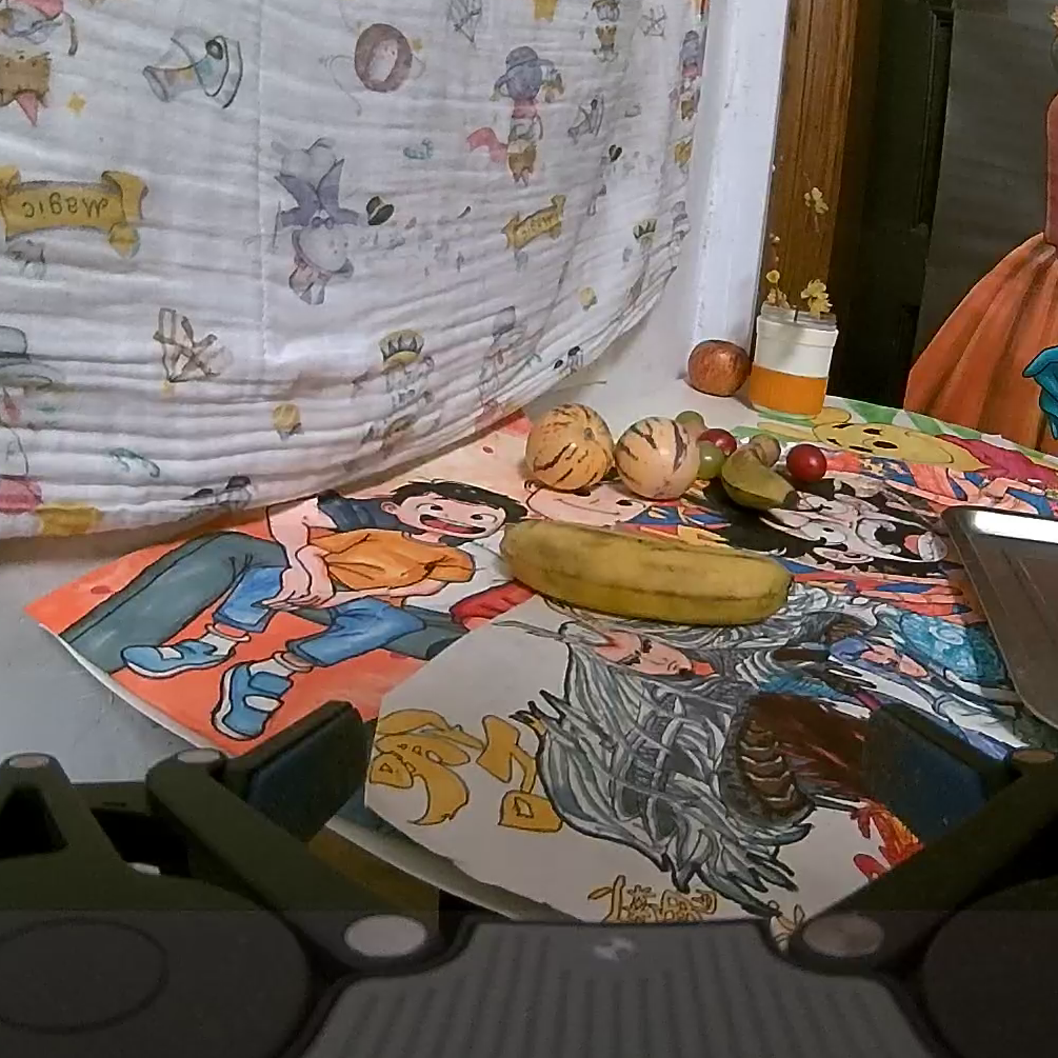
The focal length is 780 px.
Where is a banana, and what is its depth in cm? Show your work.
Pixel: (645, 573)
Edges: (503, 558), (787, 594)
Span in the image = sqrt((787 - 503)^2 + (594 - 558)^2) = 286 px
Physical span ≈ 12.4 cm
Distance = focal length * physical span / span in the image = 780 * 12.4 / 286 = 33.8 cm
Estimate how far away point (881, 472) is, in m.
0.584
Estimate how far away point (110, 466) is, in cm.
25.6
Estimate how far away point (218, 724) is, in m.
0.217
